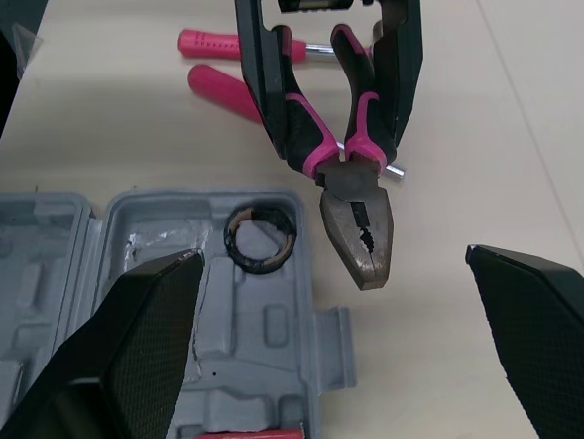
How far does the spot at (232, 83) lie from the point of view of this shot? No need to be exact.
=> 29 cm
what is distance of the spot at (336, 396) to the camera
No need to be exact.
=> 22 cm
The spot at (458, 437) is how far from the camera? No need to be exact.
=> 21 cm
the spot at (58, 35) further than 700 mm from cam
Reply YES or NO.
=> NO
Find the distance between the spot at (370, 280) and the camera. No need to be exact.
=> 14 cm
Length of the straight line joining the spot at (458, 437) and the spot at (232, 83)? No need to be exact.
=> 28 cm
